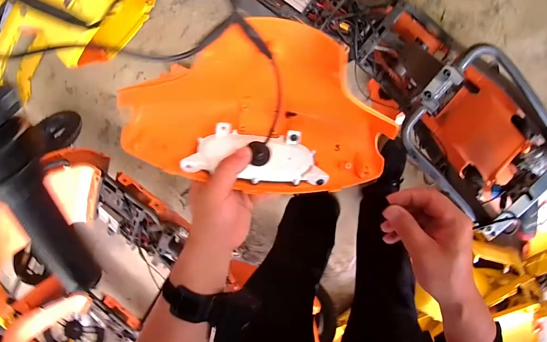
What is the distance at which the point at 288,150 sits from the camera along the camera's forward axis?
1.213ft

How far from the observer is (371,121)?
40.2 cm

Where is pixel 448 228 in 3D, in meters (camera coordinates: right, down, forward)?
(0.168, 0.055, 0.280)

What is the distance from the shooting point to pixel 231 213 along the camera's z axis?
1.093 ft

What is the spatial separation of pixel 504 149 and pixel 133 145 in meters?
0.709

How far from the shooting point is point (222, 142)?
35.8cm

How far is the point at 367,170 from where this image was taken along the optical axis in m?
0.383

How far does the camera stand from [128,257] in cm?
136.5

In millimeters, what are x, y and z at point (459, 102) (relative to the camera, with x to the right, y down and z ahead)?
(450, -159, 693)

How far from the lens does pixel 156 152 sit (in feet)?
1.161

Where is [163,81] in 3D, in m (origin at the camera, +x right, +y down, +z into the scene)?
(-0.124, -0.102, 0.351)

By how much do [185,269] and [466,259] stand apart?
0.927 feet

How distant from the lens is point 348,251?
1.239 meters

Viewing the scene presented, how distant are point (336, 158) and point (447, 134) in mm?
484

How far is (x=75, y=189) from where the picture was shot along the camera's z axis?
0.929m
